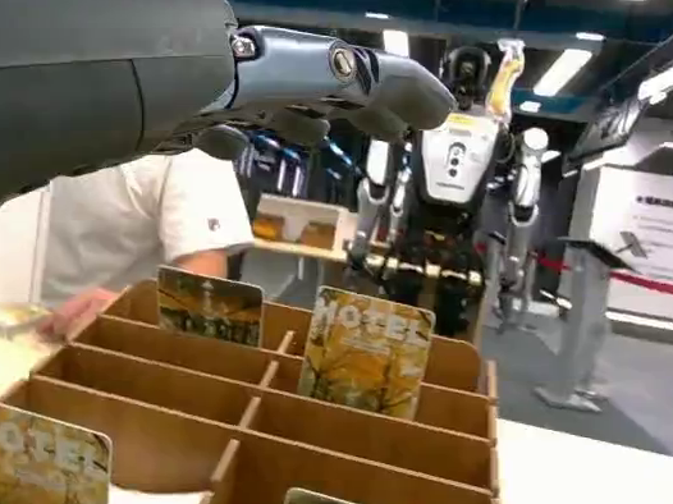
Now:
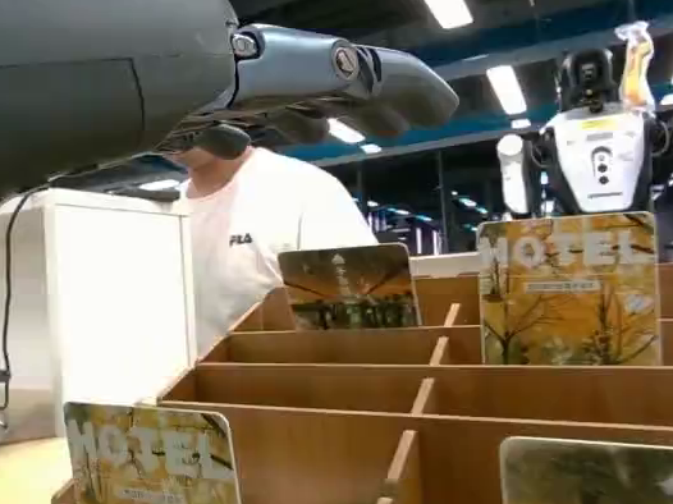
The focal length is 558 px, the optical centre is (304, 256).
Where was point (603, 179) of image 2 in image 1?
[452, 172]
